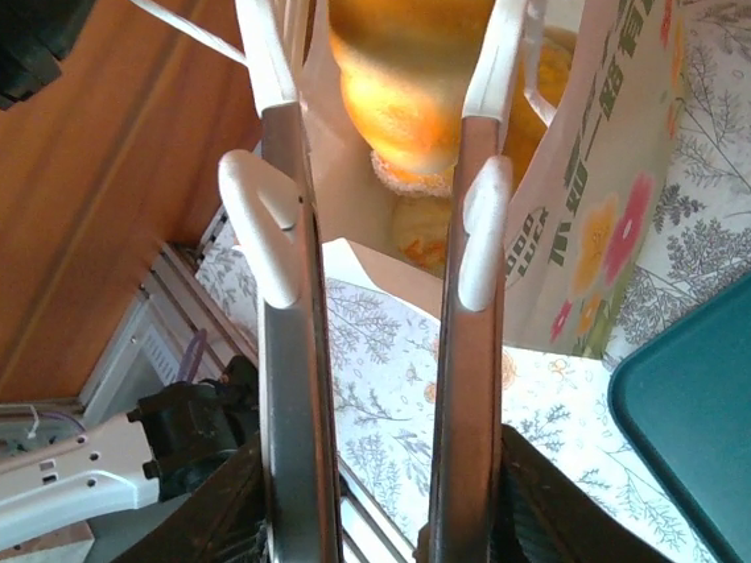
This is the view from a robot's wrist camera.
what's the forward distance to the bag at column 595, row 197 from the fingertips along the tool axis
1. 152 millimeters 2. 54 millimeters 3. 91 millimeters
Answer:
1
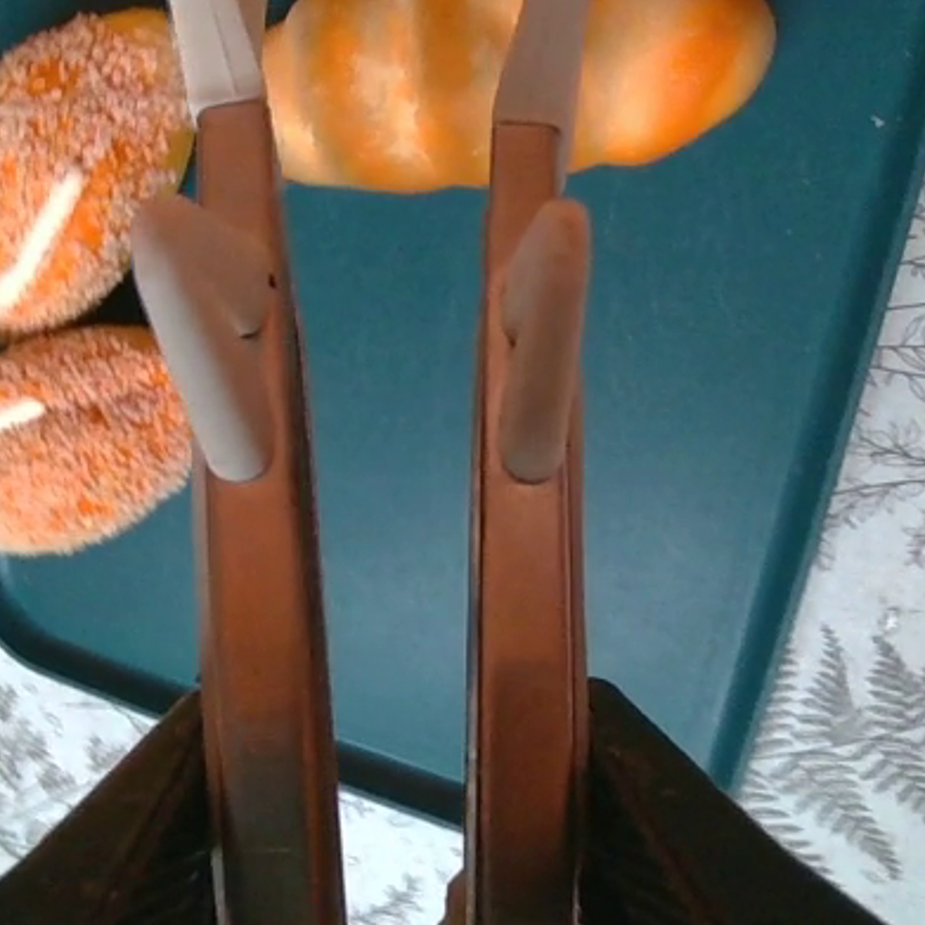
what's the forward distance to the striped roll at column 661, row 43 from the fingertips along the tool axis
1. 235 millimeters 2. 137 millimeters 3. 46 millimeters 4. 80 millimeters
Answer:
2
